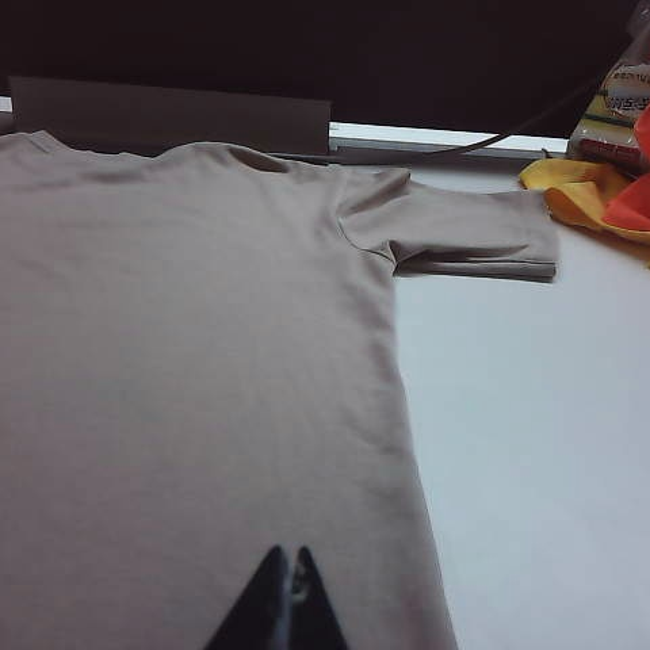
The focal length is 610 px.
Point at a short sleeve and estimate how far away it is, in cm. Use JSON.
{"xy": [427, 229], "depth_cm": 55.6}
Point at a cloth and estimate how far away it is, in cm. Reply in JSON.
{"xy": [153, 386], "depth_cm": 34.0}
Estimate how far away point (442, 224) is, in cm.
58.0
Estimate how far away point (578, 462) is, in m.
0.326
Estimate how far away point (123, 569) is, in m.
0.249
